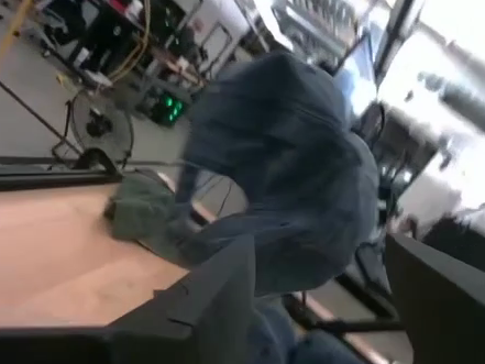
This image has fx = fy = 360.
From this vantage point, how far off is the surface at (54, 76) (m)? Around 4.22m.
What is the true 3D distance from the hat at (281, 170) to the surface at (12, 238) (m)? Around 0.36m.
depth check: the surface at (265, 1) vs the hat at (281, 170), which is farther The surface at (265, 1).
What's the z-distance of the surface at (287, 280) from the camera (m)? Around 0.23m.
